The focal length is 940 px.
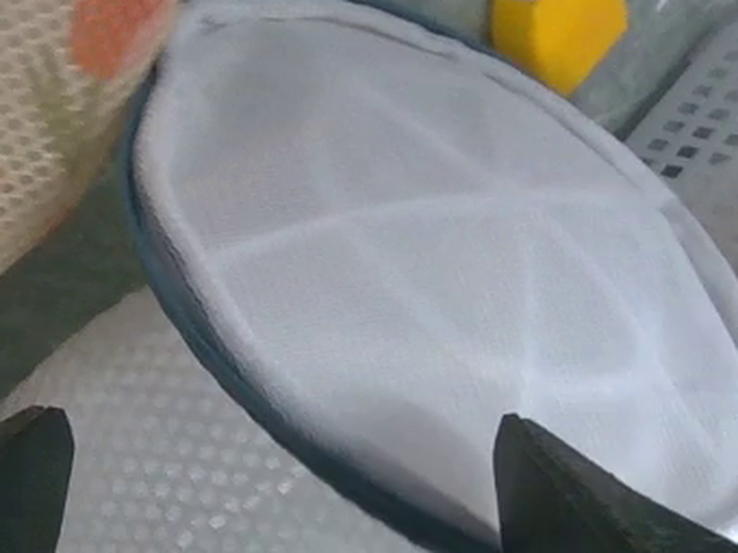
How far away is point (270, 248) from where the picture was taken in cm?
15.9

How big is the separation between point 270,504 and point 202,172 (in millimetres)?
59

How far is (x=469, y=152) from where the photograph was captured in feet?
0.645

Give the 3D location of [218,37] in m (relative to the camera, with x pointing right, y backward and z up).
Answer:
(-0.031, -0.193, 0.049)

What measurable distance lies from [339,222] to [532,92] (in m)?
0.079

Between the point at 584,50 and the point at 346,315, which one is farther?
the point at 584,50

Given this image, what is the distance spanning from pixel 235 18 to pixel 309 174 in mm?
47

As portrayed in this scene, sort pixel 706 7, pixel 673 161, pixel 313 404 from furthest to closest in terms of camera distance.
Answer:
pixel 706 7, pixel 673 161, pixel 313 404

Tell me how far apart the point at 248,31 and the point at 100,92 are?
0.042 m

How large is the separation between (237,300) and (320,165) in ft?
0.123

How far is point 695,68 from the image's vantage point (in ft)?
1.316

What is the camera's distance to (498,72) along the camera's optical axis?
22.3 centimetres

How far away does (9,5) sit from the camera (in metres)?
0.150

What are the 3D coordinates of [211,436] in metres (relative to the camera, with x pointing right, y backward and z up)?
(-0.028, -0.161, -0.028)

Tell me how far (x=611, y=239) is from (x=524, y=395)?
0.053 m

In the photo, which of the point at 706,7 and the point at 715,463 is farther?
the point at 706,7

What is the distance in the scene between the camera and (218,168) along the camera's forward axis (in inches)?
6.58

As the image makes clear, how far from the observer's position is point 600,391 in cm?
17.8

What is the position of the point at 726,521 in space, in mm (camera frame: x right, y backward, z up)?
(68, -181, -47)

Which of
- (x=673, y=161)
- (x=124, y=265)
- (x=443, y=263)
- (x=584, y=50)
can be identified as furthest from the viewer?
(x=673, y=161)

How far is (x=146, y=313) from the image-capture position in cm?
17.8

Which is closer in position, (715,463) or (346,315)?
(346,315)

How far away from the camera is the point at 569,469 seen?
11.3cm
